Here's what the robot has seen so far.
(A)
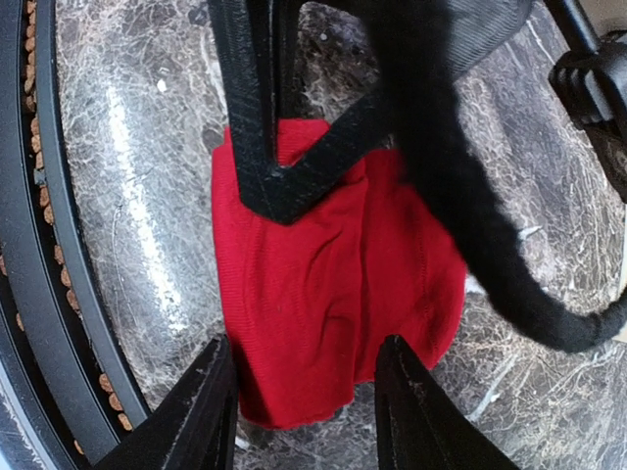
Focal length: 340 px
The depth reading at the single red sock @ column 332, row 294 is 9.7 cm.
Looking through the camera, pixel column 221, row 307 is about 10.7 cm away.
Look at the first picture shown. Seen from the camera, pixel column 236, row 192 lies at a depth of 9.1 cm.
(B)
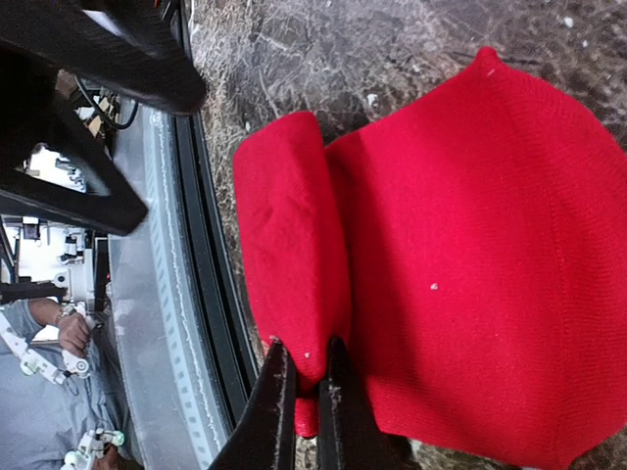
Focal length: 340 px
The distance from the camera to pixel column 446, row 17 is 6.6 cm.
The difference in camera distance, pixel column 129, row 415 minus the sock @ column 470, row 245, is 65.9 cm.
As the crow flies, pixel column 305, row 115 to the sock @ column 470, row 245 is 5.1 cm.
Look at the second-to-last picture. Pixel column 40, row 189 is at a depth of 10.2 cm.
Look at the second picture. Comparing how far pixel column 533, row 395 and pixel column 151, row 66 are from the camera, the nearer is pixel column 533, row 395.
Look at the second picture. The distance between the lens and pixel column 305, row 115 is 8.2 cm.
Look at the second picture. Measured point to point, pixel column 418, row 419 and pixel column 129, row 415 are 92.2 cm apart.
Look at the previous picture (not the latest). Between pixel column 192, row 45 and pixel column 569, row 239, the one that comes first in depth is pixel column 192, row 45.
